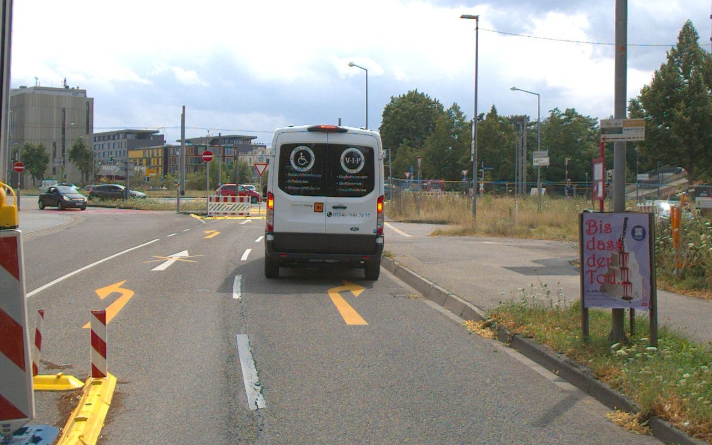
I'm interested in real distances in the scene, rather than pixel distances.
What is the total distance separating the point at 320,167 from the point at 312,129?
0.59m

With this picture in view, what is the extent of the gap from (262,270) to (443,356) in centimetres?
796

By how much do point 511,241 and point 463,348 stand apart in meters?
14.7

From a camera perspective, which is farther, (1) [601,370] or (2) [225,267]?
(2) [225,267]

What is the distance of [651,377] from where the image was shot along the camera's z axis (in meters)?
6.15

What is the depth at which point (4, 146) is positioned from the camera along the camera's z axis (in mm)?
4765

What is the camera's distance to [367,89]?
58546 millimetres

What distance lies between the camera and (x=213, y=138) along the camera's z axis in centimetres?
4409

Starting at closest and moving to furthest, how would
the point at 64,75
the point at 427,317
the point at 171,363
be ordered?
the point at 64,75, the point at 171,363, the point at 427,317

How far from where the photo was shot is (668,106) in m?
69.2

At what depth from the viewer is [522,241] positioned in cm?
2266

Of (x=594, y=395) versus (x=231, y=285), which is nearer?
(x=594, y=395)

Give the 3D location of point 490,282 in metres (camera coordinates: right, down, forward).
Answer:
(2.07, 0.88, 12.77)

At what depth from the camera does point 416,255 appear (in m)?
17.3

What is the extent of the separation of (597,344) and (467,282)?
527cm

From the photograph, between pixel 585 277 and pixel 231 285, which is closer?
pixel 585 277

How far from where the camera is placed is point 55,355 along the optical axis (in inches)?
306

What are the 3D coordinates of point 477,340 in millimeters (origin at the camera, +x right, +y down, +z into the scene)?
(1279, 1179, 8715)

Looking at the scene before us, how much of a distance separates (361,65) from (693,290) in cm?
4938

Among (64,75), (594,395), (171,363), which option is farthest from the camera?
(171,363)

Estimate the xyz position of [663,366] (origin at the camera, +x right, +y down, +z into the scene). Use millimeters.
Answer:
(2505, 1114, 6796)

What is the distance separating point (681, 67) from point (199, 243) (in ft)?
184

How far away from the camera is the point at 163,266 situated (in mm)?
16088
